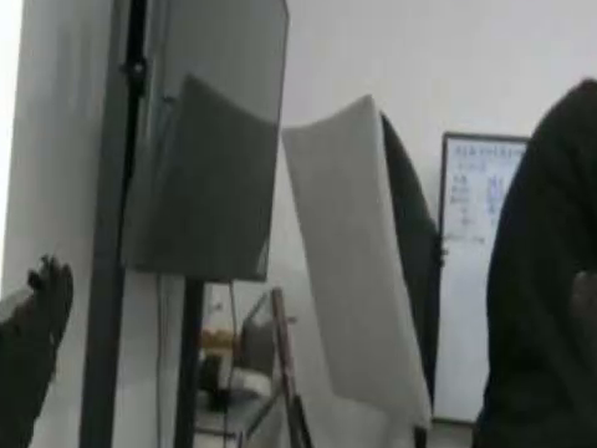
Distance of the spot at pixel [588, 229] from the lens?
around 0.99 m

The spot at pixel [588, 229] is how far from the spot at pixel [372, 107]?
around 0.64 m

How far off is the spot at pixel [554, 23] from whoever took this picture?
around 2.83 m

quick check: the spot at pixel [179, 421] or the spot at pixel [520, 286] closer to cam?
the spot at pixel [520, 286]

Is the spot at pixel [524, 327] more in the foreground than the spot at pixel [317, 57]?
yes

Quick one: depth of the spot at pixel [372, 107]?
around 1.51 m

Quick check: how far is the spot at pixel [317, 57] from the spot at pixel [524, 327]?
around 2.14 m

